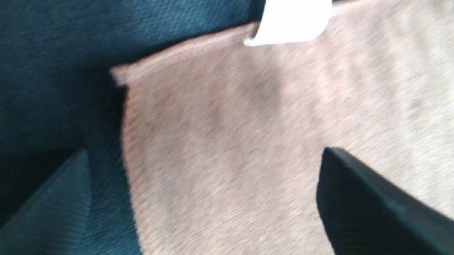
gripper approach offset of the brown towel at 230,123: 13 mm
